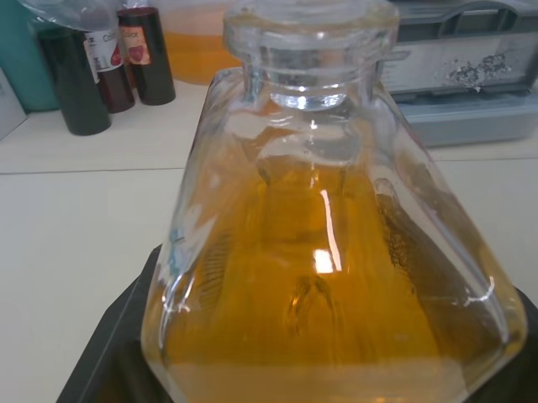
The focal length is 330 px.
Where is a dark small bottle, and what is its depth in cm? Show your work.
Location: (140, 46)
Opposite edges: (129, 59), (165, 52)
Apparent size = sqrt((165 - 129)**2 + (59 - 52)**2) = 37 px
Physical size ~ 3.5 cm
Depth = focal length * physical size / apparent size = 330 * 3.5 / 37 = 31.2 cm
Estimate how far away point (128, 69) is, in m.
0.318
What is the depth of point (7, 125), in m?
0.296
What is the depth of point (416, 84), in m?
0.260
